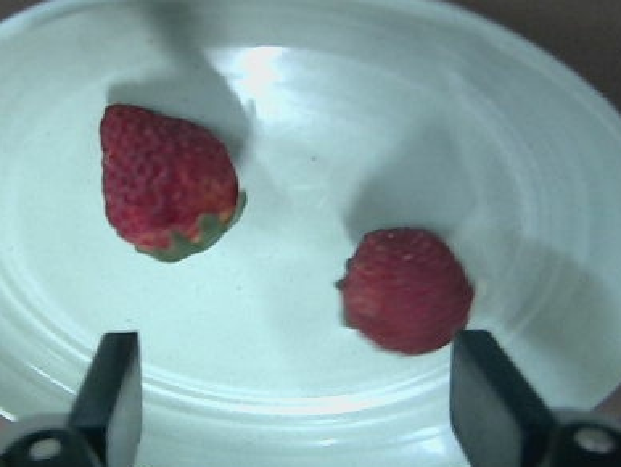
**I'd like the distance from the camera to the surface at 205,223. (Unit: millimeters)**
The depth is 168 mm.

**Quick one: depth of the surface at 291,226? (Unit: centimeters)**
It's about 20 cm away.

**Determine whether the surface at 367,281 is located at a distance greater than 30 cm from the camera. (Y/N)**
N.

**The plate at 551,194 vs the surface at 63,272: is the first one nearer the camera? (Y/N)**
Y.

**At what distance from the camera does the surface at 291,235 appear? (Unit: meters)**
Depth: 0.20 m.

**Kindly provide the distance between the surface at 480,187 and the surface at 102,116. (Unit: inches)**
Roughly 4 in.

